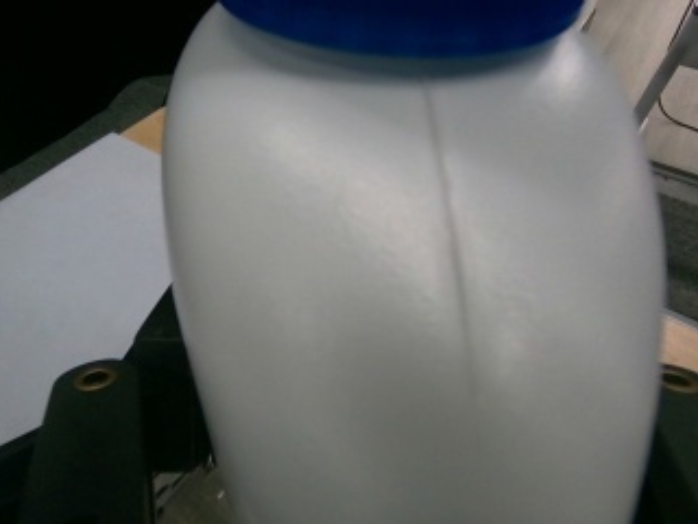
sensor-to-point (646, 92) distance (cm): 133.4
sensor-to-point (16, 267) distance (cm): 30.5
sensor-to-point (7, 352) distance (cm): 26.5
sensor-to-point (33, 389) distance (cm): 25.3
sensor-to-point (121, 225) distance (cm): 33.4
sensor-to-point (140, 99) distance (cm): 142.2
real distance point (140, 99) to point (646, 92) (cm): 144.7
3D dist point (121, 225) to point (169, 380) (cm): 29.6
